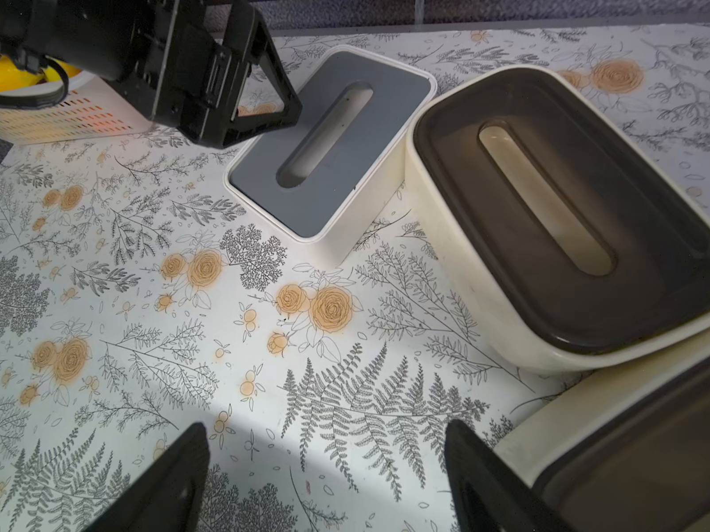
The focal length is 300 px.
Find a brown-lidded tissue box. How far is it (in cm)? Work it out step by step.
Pixel: (561, 207)
Endpoints: (478, 77), (646, 353)
Size in the image = sqrt((646 - 478)**2 + (353 - 77)**2) = 323 px
Physical size ~ 19.7 cm
Distance = focal length * physical size / size in the image = 300 * 19.7 / 323 = 18.3 cm
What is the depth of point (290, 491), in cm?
22.8
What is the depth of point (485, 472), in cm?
7.7
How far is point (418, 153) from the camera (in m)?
0.222
